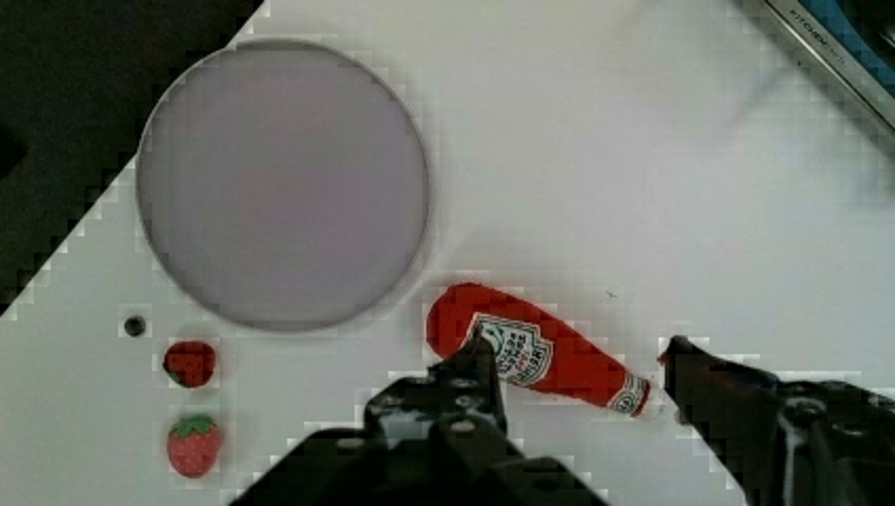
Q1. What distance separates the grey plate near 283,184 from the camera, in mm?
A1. 540 mm

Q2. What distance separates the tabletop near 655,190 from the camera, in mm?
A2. 571 mm

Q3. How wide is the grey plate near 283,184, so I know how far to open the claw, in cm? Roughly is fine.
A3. 24 cm

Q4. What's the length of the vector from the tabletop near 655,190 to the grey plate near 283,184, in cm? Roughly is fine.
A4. 32 cm

